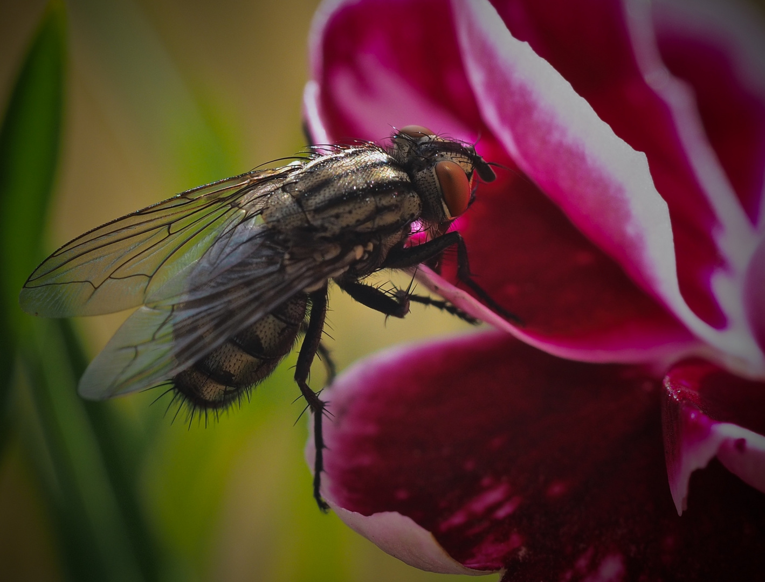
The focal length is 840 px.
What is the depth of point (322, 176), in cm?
2.2
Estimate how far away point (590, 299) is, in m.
0.022
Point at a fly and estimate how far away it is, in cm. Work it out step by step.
Position in the image: (257, 267)
Opposite edges: (31, 313), (490, 175)
Apparent size = √((490 − 31)² + (313 − 175)²) = 479 px
Real size ≈ 1.2 cm
Distance from the camera = focal length × real size ÷ apparent size = 840 × 1.2 ÷ 479 = 2.1 cm
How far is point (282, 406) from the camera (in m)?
0.027
